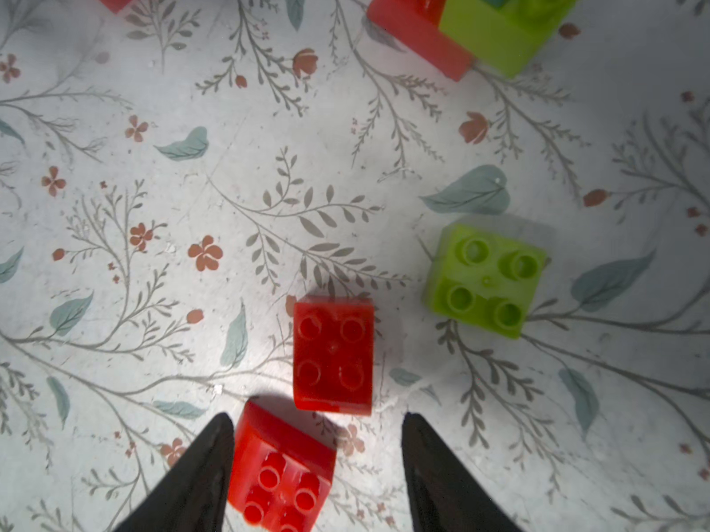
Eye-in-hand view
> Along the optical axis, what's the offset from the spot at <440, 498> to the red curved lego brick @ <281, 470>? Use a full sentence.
From the camera, the red curved lego brick @ <281, 470> is more distant than the spot at <440, 498> by 4.8 cm.
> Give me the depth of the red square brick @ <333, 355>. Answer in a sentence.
The camera's distance to the red square brick @ <333, 355> comes out to 11.7 cm.
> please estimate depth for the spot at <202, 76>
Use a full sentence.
The distance between the lens and the spot at <202, 76> is 13.2 cm.
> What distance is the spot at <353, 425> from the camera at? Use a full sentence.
The camera is separated from the spot at <353, 425> by 13.6 cm.
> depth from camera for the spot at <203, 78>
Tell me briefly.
The spot at <203, 78> sits 13.2 cm from the camera.
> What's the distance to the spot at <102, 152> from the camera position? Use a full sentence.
In camera coordinates, the spot at <102, 152> has a depth of 13.6 cm.
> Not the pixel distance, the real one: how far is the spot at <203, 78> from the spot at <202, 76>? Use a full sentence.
Measured in 3D, the distance from the spot at <203, 78> to the spot at <202, 76> is 0.1 cm.
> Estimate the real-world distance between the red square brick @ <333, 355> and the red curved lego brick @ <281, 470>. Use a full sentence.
The real-world distance between the red square brick @ <333, 355> and the red curved lego brick @ <281, 470> is approximately 4.9 cm.
